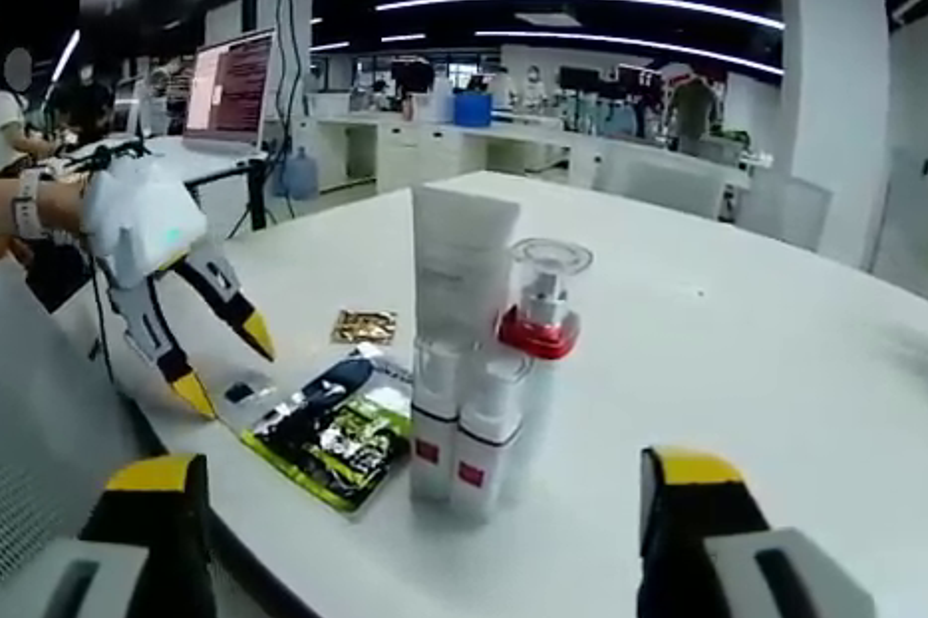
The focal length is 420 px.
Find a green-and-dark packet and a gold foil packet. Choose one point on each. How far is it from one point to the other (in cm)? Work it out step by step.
Green-and-dark packet: at (326, 430), depth ≈ 29.3 cm
Gold foil packet: at (364, 326), depth ≈ 43.8 cm
Difference in the image plane ≈ 6.1 cm
Depth difference = 43.8 − 29.3 = 14.5 cm
Distance = √(difference in the image plane² + depth difference²) = √(6.1² + 14.5²) = 15.7 cm
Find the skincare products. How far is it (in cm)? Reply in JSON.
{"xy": [485, 360], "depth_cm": 19.1}
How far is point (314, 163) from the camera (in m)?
3.59
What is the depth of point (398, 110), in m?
3.71
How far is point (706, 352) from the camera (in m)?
0.39
